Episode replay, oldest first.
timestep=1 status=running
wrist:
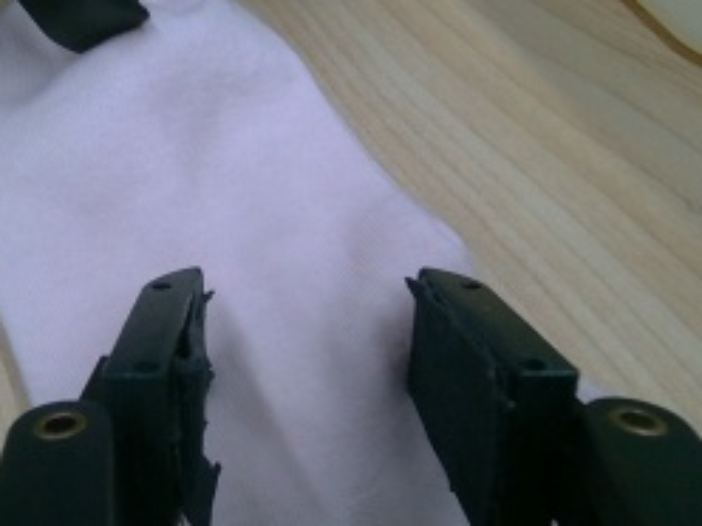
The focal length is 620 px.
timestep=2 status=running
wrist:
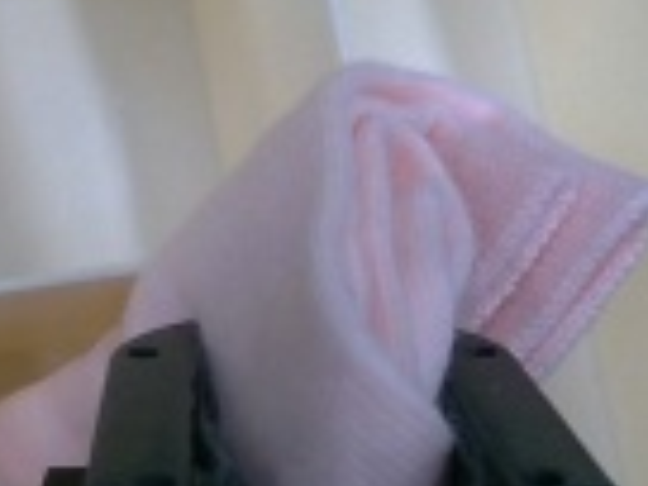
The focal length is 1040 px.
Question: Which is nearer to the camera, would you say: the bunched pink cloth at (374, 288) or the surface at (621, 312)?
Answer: The bunched pink cloth at (374, 288)

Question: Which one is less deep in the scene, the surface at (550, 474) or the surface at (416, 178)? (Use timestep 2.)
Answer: The surface at (550, 474)

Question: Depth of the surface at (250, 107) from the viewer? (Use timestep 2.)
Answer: 16.3 centimeters

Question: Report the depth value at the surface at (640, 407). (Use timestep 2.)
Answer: 18.2 centimeters

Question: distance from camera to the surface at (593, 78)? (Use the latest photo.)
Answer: 18.5 centimeters

